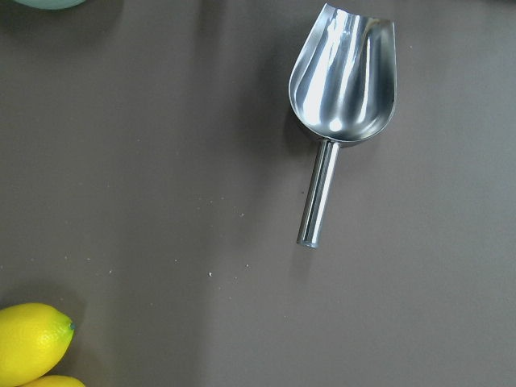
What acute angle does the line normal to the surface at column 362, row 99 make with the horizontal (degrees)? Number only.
67
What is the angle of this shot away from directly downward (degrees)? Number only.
3
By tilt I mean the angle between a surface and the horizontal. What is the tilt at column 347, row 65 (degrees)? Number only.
8
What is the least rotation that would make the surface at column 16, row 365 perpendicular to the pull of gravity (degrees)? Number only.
18
